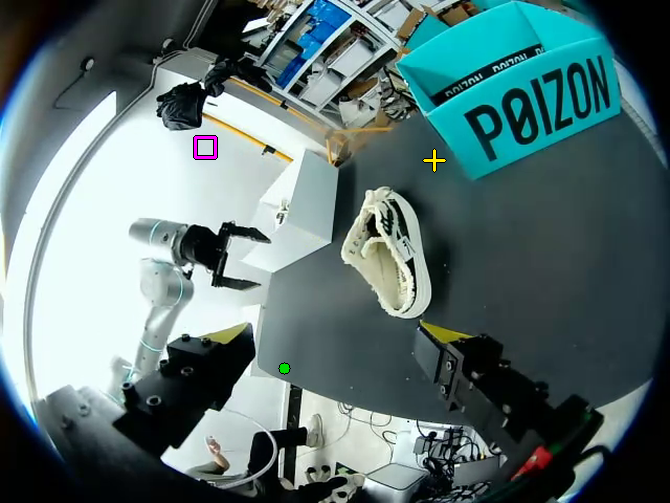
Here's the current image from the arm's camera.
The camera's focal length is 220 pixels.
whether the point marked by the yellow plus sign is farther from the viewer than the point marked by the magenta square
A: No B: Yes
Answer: A
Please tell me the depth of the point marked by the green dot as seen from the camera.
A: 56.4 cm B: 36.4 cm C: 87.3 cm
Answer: A
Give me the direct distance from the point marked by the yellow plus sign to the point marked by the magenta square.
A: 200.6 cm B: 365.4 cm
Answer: A
